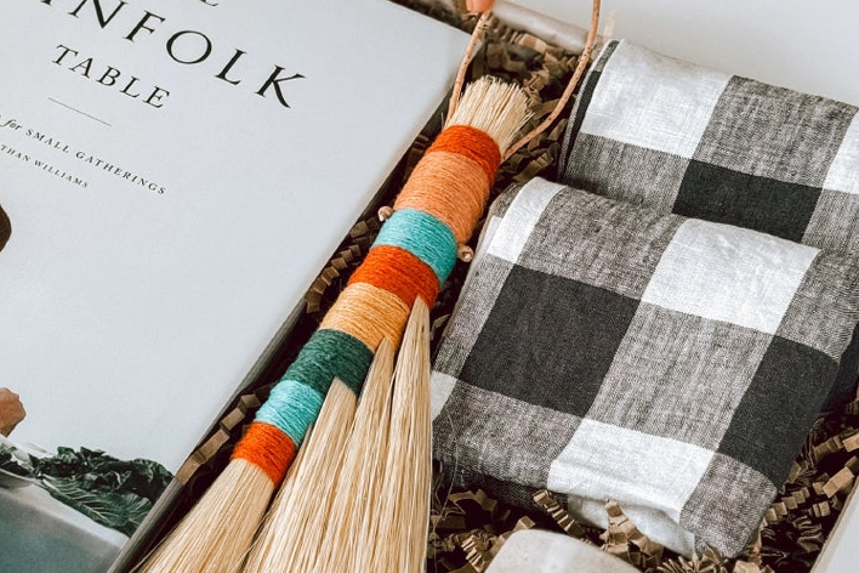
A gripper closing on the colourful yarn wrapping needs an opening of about 1.0 in.
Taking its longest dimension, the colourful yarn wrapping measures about 6.0 in.
